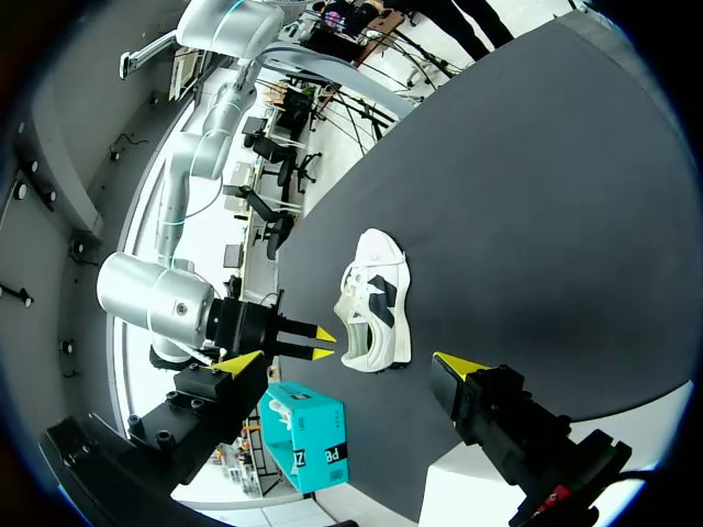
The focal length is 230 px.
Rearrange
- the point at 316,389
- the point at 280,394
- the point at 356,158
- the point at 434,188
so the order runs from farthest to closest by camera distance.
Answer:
the point at 356,158, the point at 316,389, the point at 280,394, the point at 434,188

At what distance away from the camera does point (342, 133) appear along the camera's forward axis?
2584 mm

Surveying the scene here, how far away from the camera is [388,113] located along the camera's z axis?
1.696 m

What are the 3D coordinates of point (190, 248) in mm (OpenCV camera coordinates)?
(-2353, -305, 2853)

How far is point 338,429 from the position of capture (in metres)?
0.530

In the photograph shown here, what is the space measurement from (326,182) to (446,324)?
8.673 ft

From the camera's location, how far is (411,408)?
38.1cm

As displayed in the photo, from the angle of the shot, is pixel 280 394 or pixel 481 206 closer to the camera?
pixel 481 206

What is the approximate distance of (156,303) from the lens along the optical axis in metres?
0.218

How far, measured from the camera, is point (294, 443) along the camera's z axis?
0.453 m

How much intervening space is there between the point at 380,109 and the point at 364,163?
1708mm

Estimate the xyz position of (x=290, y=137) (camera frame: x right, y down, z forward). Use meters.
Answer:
(-1.272, -2.847, 4.335)

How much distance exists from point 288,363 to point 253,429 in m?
2.212

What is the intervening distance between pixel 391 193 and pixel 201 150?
51.8cm

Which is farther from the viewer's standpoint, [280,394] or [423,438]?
[280,394]

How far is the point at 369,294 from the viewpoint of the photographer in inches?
16.30

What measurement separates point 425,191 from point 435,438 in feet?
1.561

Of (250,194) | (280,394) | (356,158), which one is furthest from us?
(250,194)

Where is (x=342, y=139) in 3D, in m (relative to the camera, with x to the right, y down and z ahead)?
(-0.088, -1.597, 2.552)

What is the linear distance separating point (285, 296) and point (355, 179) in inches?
25.92

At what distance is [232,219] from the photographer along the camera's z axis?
10.881 feet

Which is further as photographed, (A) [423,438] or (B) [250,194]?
(B) [250,194]

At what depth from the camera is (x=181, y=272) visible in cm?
27.1
